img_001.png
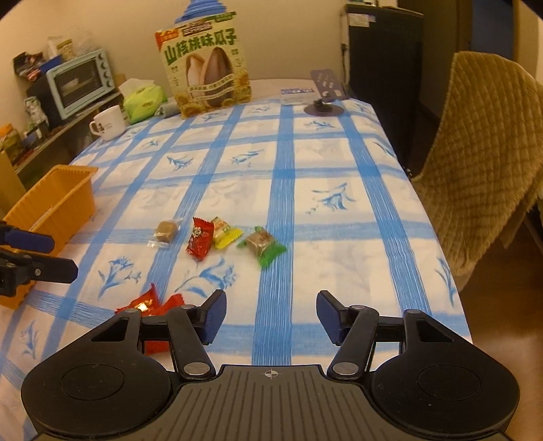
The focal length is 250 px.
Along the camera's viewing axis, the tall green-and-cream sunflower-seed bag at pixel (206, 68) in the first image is 0.488 metres out.
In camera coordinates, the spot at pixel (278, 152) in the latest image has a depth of 0.376 metres.
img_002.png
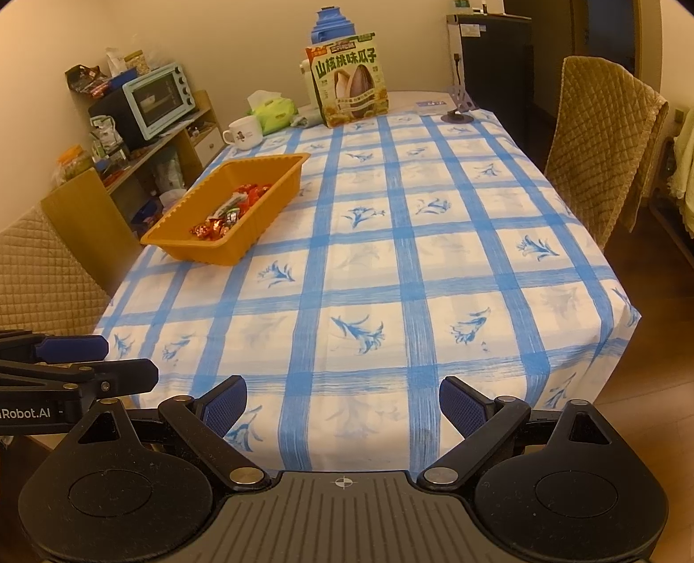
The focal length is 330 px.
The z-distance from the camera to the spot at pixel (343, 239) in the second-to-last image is 0.242 metres.
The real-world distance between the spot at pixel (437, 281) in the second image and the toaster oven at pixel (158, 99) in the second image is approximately 1.532 metres.
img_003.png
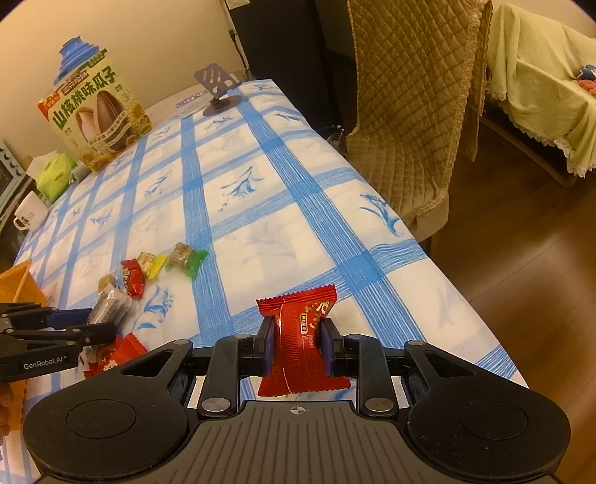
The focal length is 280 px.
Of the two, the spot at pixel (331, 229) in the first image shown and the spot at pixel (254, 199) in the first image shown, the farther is the spot at pixel (254, 199) in the first image shown.
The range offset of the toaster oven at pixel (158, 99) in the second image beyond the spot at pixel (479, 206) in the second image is 0.713 metres.
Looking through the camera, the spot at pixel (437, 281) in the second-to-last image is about 0.380 metres away.
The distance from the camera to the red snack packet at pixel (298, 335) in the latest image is 0.130 metres.
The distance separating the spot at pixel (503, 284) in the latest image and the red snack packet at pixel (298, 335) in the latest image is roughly 1.097 metres.
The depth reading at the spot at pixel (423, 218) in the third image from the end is 0.252 metres.
